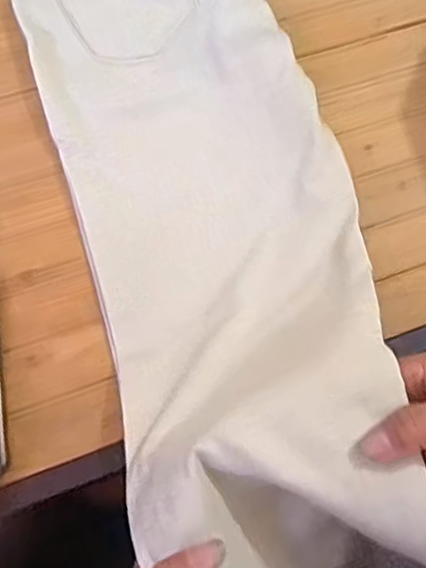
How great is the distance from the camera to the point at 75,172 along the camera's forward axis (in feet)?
1.89

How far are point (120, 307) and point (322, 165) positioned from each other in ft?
0.70

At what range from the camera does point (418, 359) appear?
374 millimetres

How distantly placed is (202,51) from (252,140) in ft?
0.37

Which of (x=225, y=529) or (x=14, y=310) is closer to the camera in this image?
(x=225, y=529)

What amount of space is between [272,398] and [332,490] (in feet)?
0.20

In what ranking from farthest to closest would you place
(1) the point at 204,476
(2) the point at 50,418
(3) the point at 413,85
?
1. (3) the point at 413,85
2. (2) the point at 50,418
3. (1) the point at 204,476

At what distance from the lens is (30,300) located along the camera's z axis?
55.6 cm

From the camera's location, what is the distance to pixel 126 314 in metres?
0.53

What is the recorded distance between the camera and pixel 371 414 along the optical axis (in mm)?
360

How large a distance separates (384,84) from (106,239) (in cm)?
31.1

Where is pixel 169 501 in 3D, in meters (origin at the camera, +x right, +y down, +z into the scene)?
(-0.024, 0.124, 0.385)

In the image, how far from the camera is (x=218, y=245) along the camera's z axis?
54.5 cm

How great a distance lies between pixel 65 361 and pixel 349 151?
31.4 cm

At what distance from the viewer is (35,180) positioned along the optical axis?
60.2 cm

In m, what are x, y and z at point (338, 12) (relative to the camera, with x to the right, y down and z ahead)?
(0.133, -0.290, 0.624)

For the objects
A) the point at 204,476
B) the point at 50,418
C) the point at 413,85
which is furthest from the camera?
the point at 413,85

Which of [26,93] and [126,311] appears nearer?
[126,311]

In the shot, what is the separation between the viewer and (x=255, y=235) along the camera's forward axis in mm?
541

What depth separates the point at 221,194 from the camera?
0.56 m

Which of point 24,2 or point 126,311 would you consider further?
point 24,2

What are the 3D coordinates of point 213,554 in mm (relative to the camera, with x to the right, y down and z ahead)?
(2, 142, 354)

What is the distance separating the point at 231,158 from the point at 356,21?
220 mm
